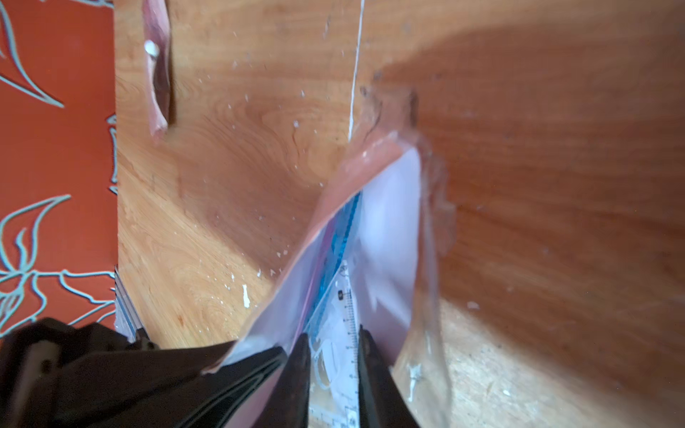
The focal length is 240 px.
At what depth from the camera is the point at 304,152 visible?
0.161 metres

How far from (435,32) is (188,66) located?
0.263 m

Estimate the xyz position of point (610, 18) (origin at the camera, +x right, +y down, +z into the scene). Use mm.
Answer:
(86, -55, 75)

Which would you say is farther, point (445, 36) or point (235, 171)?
point (235, 171)

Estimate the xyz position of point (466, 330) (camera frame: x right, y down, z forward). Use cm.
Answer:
(5.8, 5.0, 10.6)

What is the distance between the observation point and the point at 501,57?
0.092 metres

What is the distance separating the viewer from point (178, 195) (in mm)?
299

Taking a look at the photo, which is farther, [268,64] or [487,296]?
[268,64]

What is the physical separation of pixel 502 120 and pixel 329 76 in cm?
9.5

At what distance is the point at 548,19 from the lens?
8.3 cm

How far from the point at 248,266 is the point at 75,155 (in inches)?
20.86

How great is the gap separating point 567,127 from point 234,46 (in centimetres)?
22.8

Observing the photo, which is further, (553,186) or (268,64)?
(268,64)

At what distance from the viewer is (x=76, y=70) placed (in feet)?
1.450

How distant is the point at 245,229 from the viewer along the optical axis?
210 mm

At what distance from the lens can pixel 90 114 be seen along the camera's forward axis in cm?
47.2

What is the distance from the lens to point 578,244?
0.082m

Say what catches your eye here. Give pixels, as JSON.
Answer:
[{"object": "clear ruler", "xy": [343, 314]}]
